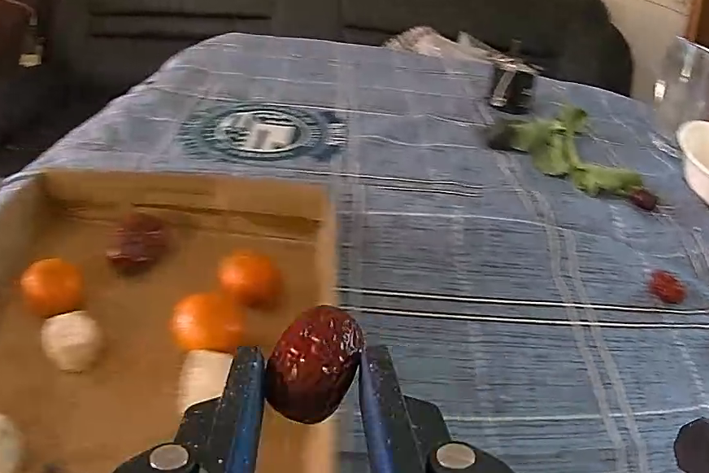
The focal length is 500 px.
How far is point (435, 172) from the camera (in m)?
0.421
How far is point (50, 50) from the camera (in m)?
1.414
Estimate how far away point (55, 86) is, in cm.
138.2
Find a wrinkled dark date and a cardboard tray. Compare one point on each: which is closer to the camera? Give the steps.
Wrinkled dark date: pixel (312, 363), depth ≈ 11.0 cm
Cardboard tray: pixel (63, 208), depth ≈ 32.1 cm
Depths: 11.0 < 32.1
Closer: wrinkled dark date
